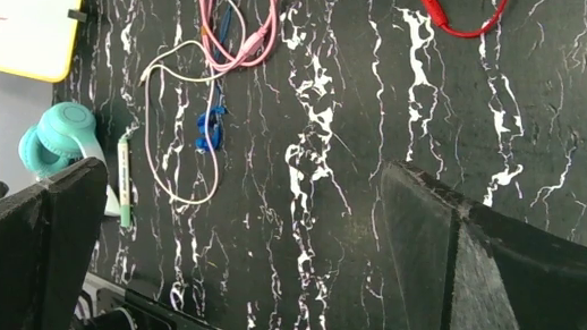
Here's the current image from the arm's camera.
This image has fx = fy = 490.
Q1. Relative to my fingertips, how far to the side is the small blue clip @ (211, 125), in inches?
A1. 2.1 inches to the left

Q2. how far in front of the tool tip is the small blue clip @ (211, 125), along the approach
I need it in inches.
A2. around 10.5 inches

